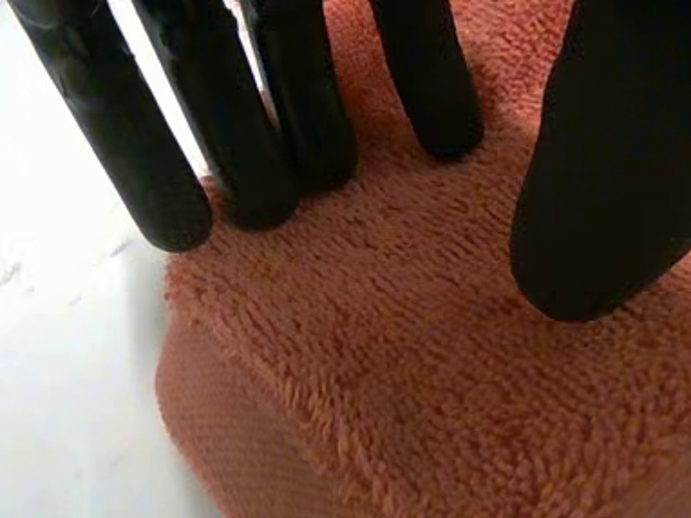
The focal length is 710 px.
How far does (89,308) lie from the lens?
177 mm

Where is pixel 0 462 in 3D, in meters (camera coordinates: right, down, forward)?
(-0.071, 0.042, 0.149)

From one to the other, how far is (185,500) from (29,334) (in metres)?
0.075

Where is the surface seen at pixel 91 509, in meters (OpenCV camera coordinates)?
(-0.047, 0.047, 0.133)

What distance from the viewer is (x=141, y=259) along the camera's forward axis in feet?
0.614

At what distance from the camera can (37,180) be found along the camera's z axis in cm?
25.3

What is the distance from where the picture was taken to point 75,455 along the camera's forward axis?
5.67 inches

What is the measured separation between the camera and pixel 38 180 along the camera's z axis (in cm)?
25.2

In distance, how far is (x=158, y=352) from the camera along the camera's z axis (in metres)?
0.158

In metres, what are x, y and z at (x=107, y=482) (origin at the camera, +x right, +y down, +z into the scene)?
(-0.045, 0.043, 0.137)

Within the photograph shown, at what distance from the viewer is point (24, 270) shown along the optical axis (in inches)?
8.06

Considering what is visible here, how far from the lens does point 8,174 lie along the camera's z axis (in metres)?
0.268

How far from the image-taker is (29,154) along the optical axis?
27.5cm
